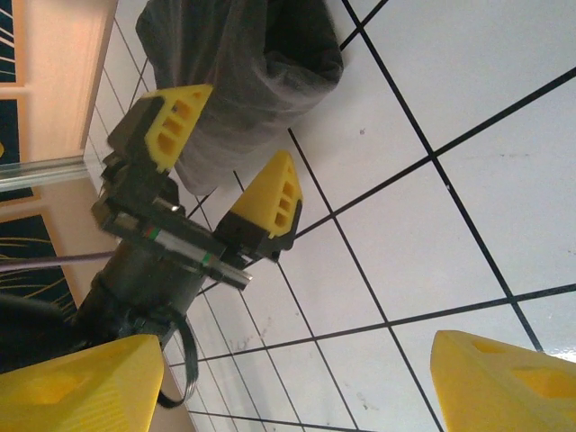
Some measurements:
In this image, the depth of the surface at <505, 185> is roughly 20.0cm.
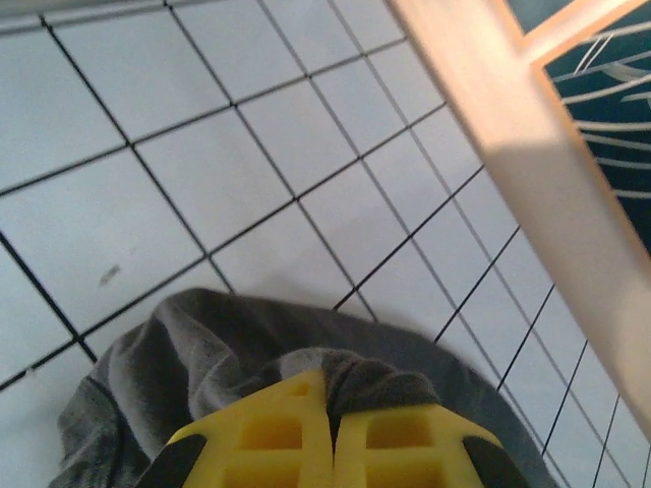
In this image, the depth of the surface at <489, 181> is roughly 54.9cm.
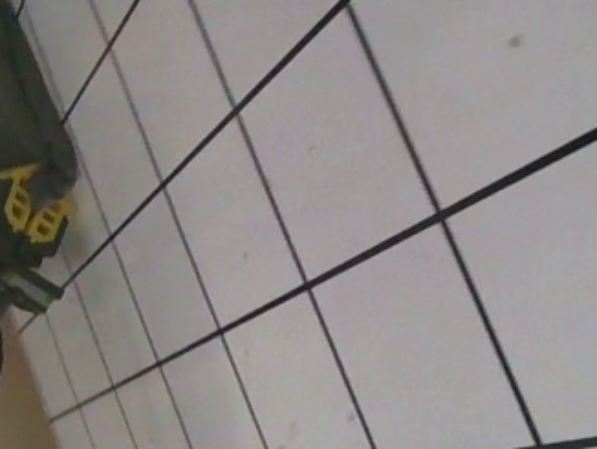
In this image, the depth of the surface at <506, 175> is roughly 26.6cm.
